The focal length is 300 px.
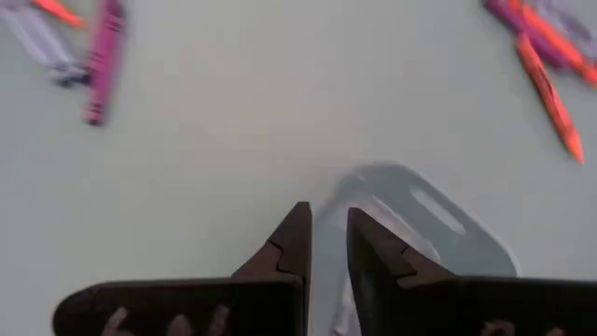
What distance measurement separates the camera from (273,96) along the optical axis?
17.8 cm

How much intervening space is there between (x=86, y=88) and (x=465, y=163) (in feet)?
0.740

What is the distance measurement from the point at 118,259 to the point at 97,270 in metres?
0.012

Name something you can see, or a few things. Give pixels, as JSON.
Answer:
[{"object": "clear tray", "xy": [420, 219]}]

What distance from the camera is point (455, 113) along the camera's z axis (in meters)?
0.177

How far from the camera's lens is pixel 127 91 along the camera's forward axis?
0.583ft

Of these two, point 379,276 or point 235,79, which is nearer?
point 379,276

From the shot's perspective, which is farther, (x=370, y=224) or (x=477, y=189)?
(x=477, y=189)

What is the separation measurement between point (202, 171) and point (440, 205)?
0.444 feet

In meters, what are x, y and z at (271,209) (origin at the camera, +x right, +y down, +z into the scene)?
(-0.017, 0.022, 0.166)

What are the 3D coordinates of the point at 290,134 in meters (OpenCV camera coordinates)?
(-0.007, -0.020, 0.174)

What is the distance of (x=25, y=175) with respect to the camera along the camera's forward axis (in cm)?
16.8

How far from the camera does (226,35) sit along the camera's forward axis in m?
0.185

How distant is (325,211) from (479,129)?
0.103 meters

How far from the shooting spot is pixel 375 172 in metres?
0.171

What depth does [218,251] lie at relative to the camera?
0.162 m

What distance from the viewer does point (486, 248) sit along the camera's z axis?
0.167 metres

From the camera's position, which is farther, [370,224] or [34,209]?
[34,209]
